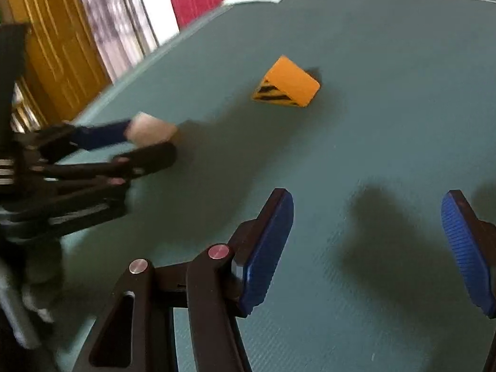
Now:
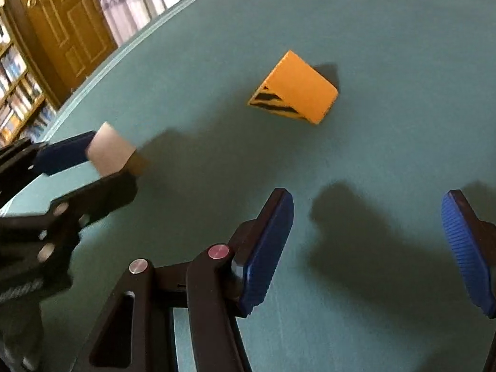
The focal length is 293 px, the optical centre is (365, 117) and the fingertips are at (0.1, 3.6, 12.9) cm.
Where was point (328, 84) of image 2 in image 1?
[312, 79]
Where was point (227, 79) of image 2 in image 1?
[232, 83]
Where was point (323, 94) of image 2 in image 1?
[309, 86]
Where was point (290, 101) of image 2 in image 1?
[284, 90]
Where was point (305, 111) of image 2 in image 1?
[296, 97]
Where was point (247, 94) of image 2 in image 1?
[251, 90]
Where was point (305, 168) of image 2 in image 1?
[299, 146]
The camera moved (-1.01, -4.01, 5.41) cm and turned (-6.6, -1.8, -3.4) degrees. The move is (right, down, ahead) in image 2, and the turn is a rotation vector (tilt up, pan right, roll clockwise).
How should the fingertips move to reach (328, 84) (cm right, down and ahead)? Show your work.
In image 1: (312, 79)
Lens distortion: small
Corrected for the turn = (312, 79) rotated by (6.6, 1.8, 3.4) degrees = (324, 41)
Parallax in y = 41 - 84 = -43 px
Pixels from centre = 41 - 117 = -76 px
Depth = (focal length × move down - pixels from centre × move ahead) / parallax = (293 × (-4.01) - (-76) × 5.41) / (-43) = (-1174.93 - (-411.16)) / (-43) = -763.77 / (-43) = 17.8 cm
Right of the camera = (x - centre x) × depth / focal length = (328 - 365) × 17.8 / 293 = -2.2 cm
Down from the camera = (y - centre y) × depth / focal length = (84 - 117) × 17.8 / 293 = -2.0 cm
From the fingertips = (right, down, depth) - fingertips = (-2.2, -2.0, 17.8) - (0.1, 3.6, 12.9) = (-2.3, -5.6, 4.9) cm
Between the fingers? no
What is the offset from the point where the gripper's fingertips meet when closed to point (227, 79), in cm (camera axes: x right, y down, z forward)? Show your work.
In image 1: (232, 83)
Lens distortion: noticeable, but triangulation still works here
Corrected for the turn = (232, 83) rotated by (6.6, 1.8, 3.4) degrees = (243, 41)
Parallax in y = 41 - 79 = -38 px
Pixels from centre = 41 - 117 = -76 px
Depth = (focal length × move down - pixels from centre × move ahead) / parallax = (293 × (-4.01) - (-76) × 5.41) / (-38) = (-1174.93 - (-411.16)) / (-38) = -763.77 / (-38) = 20.1 cm
Right of the camera ≈ -10.4 cm
Down from the camera ≈ -2.8 cm
From the fingertips = (right, down, depth) - fingertips = (-10.4, -2.8, 20.1) - (0.1, 3.6, 12.9) = (-10.5, -6.4, 7.2) cm
Between the fingers? no
